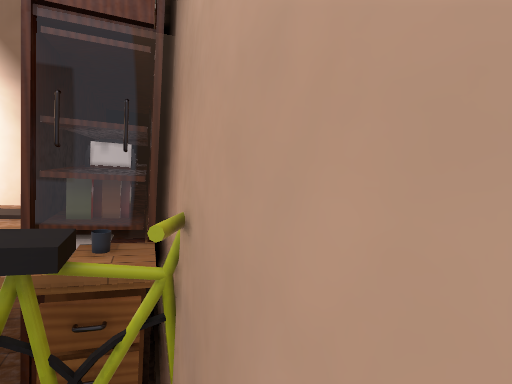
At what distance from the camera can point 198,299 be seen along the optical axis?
513 millimetres

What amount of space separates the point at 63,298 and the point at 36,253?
18.94 inches

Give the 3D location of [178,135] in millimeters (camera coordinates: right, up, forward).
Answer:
(-255, 186, 986)

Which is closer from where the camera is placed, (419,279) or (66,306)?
(419,279)

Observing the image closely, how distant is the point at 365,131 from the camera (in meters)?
0.133

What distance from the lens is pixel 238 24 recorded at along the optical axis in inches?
13.33

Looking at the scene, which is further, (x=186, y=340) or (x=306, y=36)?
(x=186, y=340)

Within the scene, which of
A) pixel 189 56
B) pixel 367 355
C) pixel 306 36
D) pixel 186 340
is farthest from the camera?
pixel 189 56

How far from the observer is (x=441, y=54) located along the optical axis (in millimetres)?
99

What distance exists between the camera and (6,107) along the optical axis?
116.01 inches

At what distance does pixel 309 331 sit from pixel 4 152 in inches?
150.26

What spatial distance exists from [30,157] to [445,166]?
142.3cm

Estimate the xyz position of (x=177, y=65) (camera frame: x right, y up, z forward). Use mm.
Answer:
(-298, 481, 1137)

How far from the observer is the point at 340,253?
0.146 m

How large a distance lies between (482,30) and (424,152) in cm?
3.8

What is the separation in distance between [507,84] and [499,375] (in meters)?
0.078

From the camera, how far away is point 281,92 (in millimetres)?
220

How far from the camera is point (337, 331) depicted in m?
0.146

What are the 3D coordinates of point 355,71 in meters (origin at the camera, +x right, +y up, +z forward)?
(0.047, 0.057, 0.141)

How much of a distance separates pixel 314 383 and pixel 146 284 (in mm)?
961

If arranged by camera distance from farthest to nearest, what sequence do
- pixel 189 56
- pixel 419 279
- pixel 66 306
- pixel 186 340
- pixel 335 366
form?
pixel 66 306 > pixel 189 56 > pixel 186 340 > pixel 335 366 > pixel 419 279

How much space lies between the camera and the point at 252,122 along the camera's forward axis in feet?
0.916

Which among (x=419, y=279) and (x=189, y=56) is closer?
(x=419, y=279)
